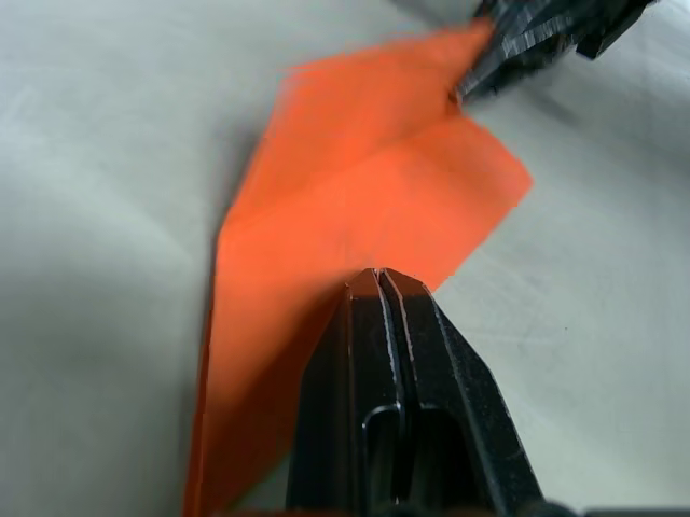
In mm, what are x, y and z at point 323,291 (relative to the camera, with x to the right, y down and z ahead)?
(-5, 8, 95)

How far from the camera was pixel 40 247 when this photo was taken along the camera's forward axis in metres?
0.08

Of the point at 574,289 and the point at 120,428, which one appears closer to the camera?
the point at 120,428

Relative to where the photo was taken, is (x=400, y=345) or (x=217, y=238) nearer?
(x=400, y=345)

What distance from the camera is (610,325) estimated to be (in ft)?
0.39

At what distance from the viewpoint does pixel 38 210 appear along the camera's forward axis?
8.8 cm

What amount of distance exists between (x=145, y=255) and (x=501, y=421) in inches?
3.01

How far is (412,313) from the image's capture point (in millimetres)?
73

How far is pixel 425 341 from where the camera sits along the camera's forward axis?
6.7 cm

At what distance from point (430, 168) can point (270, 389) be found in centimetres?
7.9

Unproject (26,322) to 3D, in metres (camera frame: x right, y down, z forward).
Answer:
(-0.058, 0.012, 0.077)

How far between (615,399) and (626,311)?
31 millimetres

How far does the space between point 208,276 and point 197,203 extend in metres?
0.02

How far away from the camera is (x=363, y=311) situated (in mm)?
75

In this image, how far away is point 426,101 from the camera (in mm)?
139

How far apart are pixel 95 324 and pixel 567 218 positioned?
0.457ft

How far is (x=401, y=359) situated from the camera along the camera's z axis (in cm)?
6.6

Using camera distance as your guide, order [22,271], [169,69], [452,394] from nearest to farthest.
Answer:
[452,394] < [22,271] < [169,69]

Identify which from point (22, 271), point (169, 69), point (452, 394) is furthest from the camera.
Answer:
point (169, 69)

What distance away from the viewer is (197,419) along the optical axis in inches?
2.83

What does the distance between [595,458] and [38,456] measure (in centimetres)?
11.1

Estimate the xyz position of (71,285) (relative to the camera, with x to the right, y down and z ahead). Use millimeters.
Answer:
(-54, 6, 83)

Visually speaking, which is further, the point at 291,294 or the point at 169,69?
the point at 169,69
